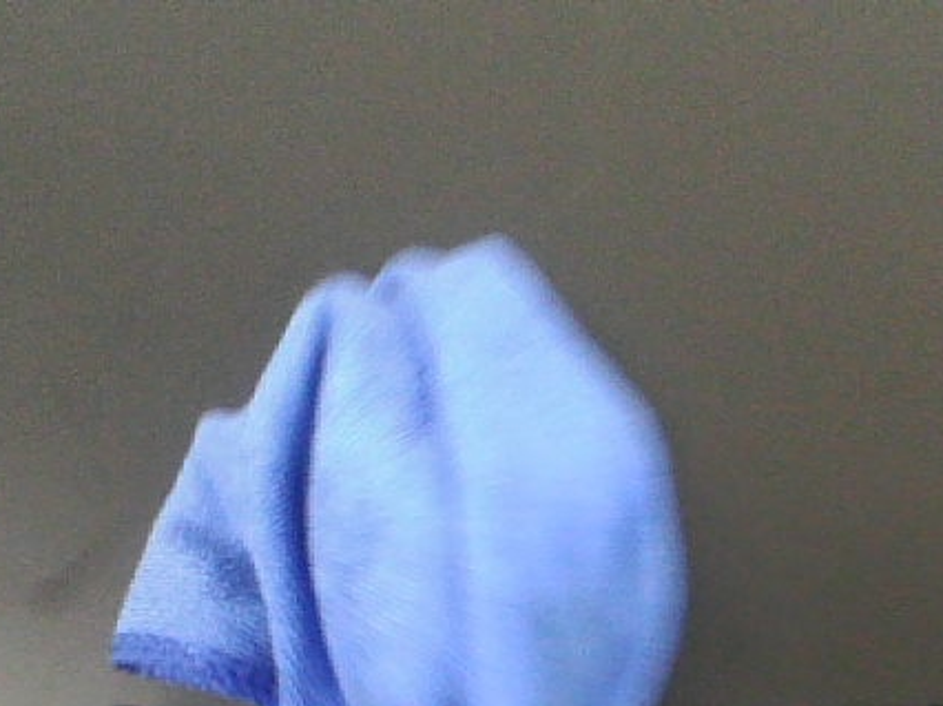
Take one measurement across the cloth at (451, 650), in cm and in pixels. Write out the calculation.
Real size: about 11.4 cm
Edge pixels: (114, 650), (676, 650)
Apparent size = 676 - 114 = 562 px
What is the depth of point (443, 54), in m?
0.292
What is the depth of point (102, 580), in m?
0.237
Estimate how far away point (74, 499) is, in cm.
24.3
